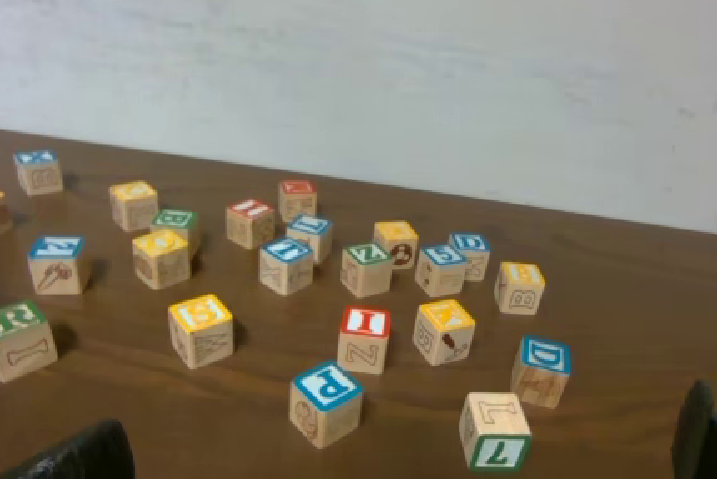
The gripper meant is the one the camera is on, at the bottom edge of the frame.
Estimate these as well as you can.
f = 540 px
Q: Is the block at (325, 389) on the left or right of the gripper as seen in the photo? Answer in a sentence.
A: It's left for the block at (325, 389).
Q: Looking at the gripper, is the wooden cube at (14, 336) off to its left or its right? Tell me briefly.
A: Left!
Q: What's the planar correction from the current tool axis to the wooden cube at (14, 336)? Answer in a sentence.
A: It's 0.214 m to the left and 0.086 m down.
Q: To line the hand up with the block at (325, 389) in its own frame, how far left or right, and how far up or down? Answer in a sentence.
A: The alignment correction needed for the block at (325, 389) in the gripper's own frame is 0.041 m to the left and 0.110 m down.
